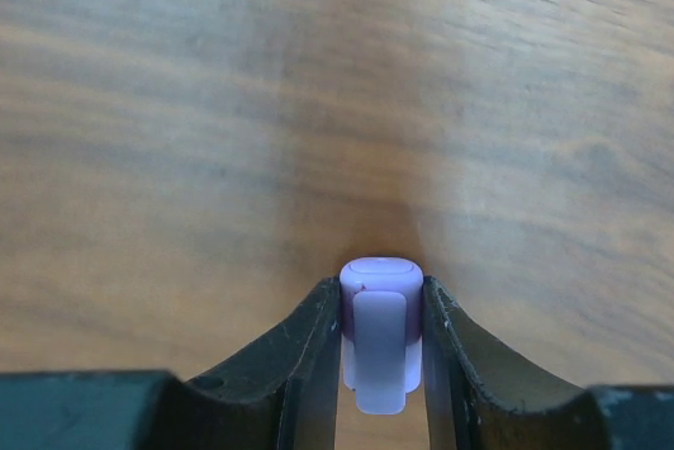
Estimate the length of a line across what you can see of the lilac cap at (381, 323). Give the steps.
True size ≈ 4.7 cm
Edges: (381, 257), (381, 413)
Size in pixels = 413 - 257 = 156 px
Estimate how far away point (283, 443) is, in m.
0.062
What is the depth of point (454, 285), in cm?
16.0
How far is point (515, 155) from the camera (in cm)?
14.4
